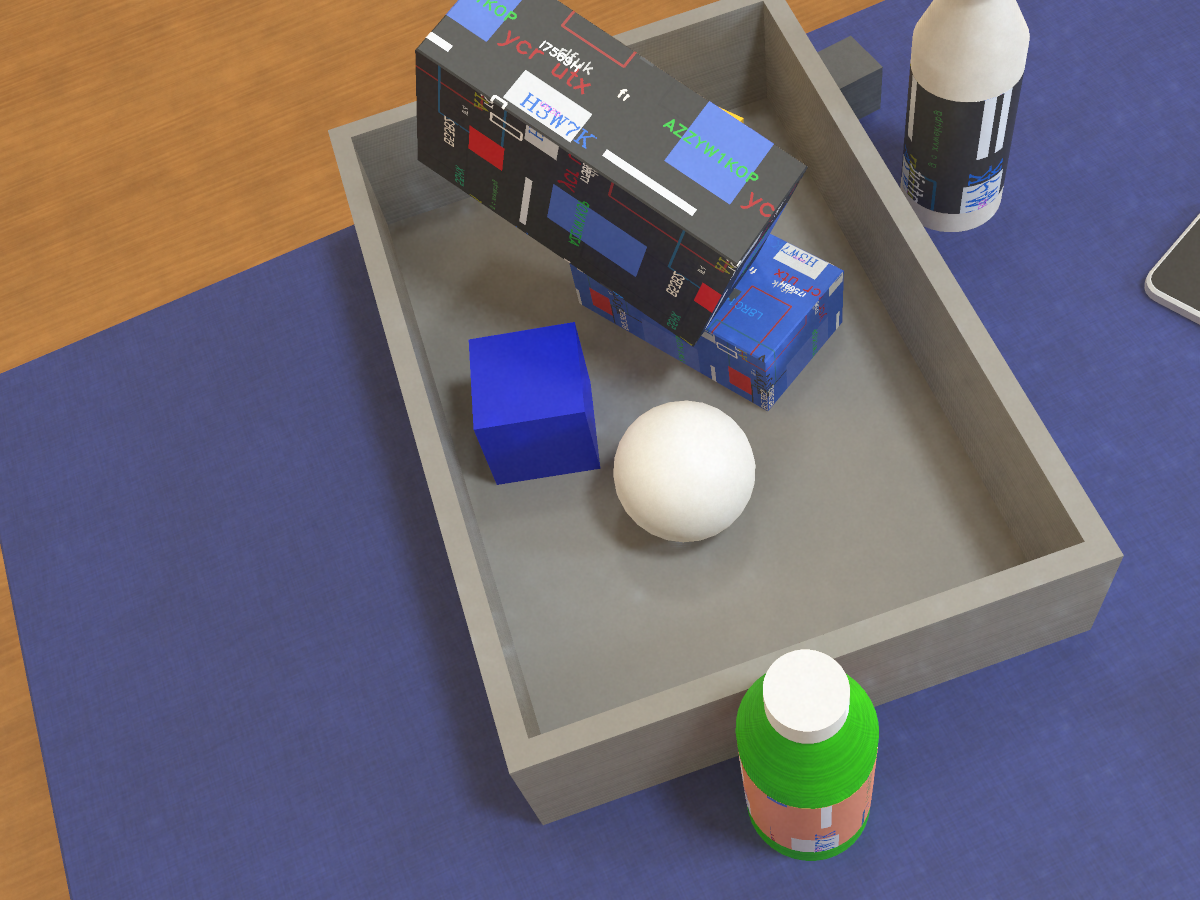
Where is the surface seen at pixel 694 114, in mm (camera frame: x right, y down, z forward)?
(41, -146, 567)

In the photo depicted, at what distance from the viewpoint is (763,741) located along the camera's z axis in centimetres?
47.4

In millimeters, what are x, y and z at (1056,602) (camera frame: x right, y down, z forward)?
(190, 64, 545)

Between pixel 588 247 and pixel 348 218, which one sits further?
pixel 348 218

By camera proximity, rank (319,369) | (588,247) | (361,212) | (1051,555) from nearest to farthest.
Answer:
(1051,555) < (588,247) < (361,212) < (319,369)

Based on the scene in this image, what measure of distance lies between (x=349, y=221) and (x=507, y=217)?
1088 mm

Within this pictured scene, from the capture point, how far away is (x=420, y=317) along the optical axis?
28.78 inches

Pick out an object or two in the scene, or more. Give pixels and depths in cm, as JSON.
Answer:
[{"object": "ball", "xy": [684, 471], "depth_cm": 58.5}, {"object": "box", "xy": [599, 155], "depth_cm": 55.6}]

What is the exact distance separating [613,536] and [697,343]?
0.107 m

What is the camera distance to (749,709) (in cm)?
48.5

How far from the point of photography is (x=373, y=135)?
0.713 metres

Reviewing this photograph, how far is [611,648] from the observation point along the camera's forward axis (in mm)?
612

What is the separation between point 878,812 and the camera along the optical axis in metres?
0.560

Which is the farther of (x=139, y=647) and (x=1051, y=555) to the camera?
(x=139, y=647)

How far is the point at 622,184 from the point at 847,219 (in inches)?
7.64

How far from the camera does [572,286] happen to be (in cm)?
72.7

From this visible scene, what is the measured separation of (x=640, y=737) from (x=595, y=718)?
2.1cm

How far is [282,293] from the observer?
2.488 feet
